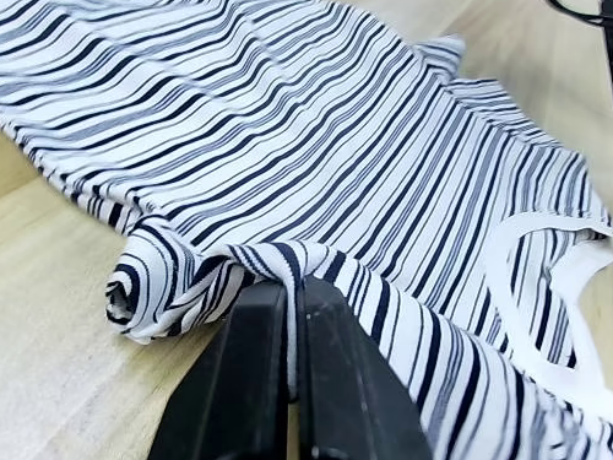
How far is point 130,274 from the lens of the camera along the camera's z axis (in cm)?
11.2

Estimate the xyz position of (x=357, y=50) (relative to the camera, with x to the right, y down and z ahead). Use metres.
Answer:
(0.041, -0.144, 0.320)

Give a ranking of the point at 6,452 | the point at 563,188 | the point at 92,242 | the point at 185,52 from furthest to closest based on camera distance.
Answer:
1. the point at 563,188
2. the point at 185,52
3. the point at 92,242
4. the point at 6,452

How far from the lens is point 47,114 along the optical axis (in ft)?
0.553

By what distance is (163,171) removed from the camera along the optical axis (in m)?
0.171

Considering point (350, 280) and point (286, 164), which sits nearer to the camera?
point (350, 280)

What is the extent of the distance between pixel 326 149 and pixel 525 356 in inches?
6.01

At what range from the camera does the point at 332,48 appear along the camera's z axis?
1.014 ft

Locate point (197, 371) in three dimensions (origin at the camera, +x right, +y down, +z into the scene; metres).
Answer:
(-0.019, 0.025, 0.062)

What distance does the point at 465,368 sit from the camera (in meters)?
0.102

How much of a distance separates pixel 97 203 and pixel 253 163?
0.075 metres

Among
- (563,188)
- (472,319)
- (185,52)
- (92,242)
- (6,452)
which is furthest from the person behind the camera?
(563,188)

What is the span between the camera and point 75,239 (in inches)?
5.55

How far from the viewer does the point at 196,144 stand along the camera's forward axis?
0.188 m

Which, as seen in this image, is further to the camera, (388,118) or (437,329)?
(388,118)

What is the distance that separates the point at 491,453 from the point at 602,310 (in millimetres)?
196

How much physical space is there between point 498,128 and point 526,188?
66 millimetres

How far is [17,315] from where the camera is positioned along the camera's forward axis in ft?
0.386

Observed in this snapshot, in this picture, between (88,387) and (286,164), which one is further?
(286,164)

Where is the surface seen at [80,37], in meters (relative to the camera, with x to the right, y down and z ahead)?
(-0.113, -0.096, 0.196)

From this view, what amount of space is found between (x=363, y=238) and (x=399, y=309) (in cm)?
8.3

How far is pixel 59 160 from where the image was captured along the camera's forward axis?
15.7cm

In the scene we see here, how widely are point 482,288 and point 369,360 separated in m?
0.163
